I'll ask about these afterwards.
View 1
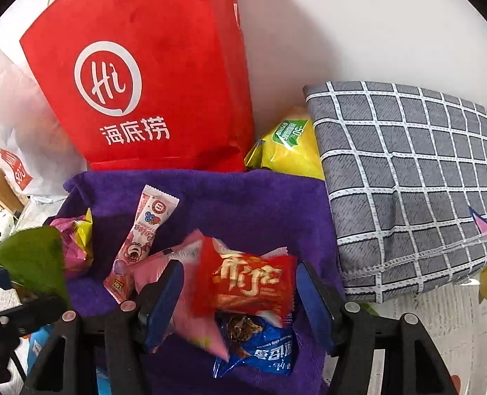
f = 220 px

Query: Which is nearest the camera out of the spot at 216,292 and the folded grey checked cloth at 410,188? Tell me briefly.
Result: The spot at 216,292, I think.
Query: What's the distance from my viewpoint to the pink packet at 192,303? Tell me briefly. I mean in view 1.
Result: Somewhere near 12.5 centimeters.
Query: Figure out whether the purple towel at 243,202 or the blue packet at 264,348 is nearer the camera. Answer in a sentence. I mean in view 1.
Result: The blue packet is closest.
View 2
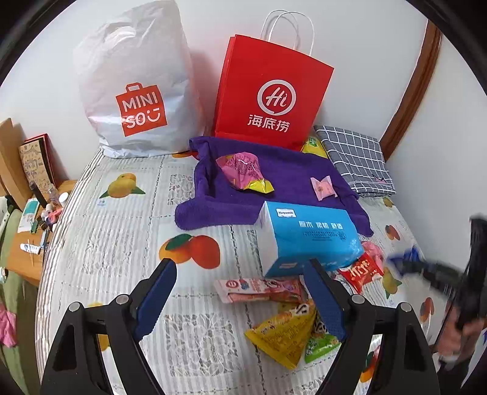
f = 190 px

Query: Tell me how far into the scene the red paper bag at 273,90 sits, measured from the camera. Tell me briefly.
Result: Maybe 32.3 centimeters.
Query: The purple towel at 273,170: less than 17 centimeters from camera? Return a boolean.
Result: False
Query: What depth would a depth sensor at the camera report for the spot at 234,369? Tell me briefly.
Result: Roughly 15.0 centimeters.
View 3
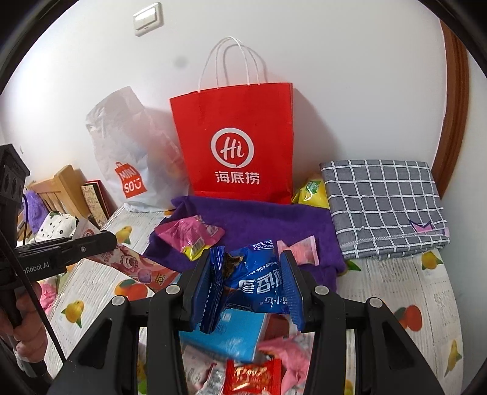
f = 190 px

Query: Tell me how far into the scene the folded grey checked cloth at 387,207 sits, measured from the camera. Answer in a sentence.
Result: Its depth is about 33.0 centimeters.
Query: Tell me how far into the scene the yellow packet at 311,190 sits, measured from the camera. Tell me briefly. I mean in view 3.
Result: Roughly 39.3 centimeters.
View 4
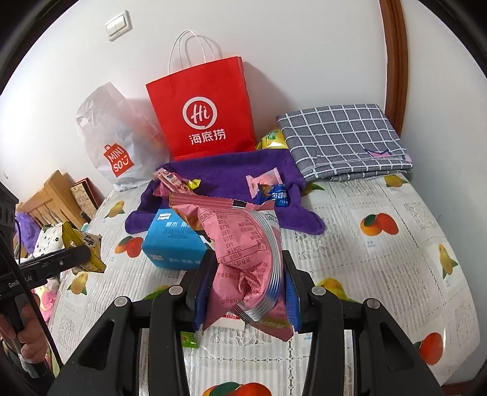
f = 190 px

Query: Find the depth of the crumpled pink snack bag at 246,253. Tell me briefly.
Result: Depth: 8.8 centimeters.
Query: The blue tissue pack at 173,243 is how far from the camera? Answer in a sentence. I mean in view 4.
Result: I'd say 25.0 centimeters.
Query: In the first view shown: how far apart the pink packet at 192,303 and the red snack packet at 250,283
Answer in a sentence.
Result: My estimate is 4.1 centimeters.
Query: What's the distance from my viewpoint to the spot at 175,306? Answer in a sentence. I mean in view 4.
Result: It's 6.4 centimeters away.
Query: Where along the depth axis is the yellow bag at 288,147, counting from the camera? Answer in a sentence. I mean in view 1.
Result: I'd say 21.4 centimeters.
